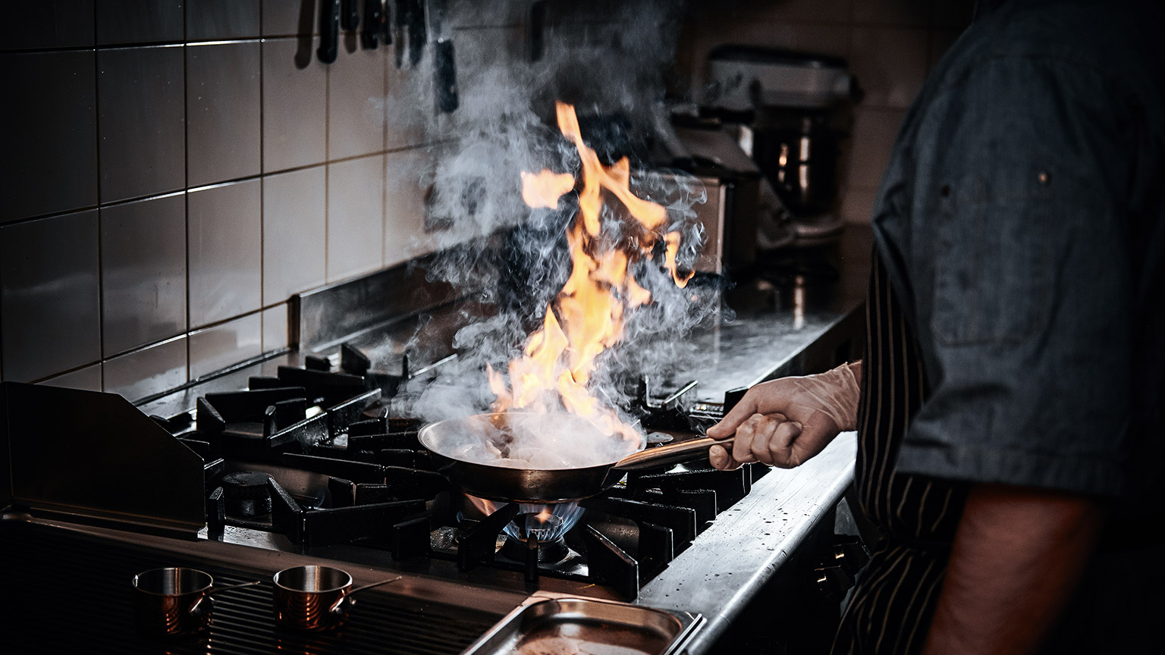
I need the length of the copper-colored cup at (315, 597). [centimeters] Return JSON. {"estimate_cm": 13}
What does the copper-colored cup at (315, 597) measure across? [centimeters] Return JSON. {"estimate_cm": 7}
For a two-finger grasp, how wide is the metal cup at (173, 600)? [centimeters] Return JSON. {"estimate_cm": 8}
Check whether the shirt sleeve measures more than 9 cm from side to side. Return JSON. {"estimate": true}
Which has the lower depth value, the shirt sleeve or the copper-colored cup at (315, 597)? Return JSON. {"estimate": "shirt sleeve"}
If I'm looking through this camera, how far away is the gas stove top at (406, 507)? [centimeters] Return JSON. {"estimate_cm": 196}
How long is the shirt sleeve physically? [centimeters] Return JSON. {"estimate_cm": 34}
